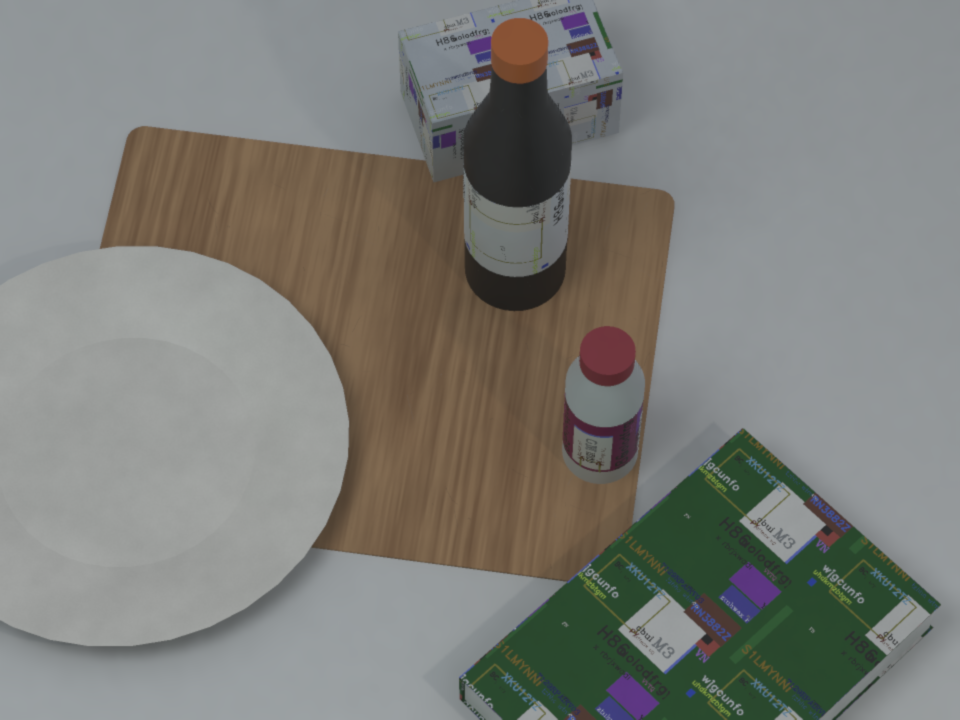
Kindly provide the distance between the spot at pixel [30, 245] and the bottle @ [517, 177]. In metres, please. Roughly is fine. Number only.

0.3

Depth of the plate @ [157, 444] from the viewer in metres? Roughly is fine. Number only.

1.7

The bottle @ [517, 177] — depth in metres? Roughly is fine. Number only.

1.6

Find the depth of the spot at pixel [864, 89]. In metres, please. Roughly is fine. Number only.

1.8

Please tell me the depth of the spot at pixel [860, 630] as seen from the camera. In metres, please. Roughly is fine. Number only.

1.6

